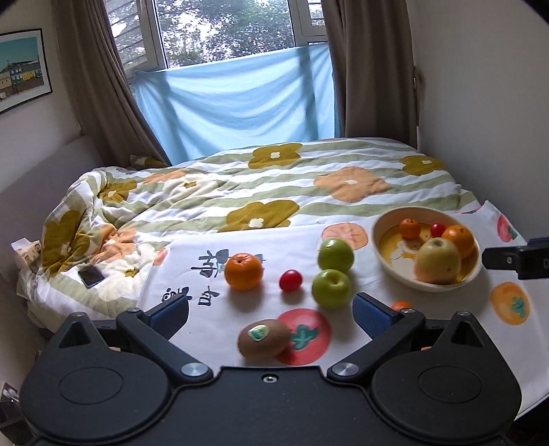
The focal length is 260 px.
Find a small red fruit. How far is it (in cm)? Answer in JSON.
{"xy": [291, 280], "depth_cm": 35.7}
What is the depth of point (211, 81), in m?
1.39
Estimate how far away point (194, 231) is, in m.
0.89
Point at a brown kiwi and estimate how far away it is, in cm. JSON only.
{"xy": [263, 338], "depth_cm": 27.2}
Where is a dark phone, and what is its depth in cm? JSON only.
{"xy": [90, 275], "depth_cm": 75.3}
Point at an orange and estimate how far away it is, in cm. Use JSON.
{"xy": [243, 270], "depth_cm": 36.2}
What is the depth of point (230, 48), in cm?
127.7
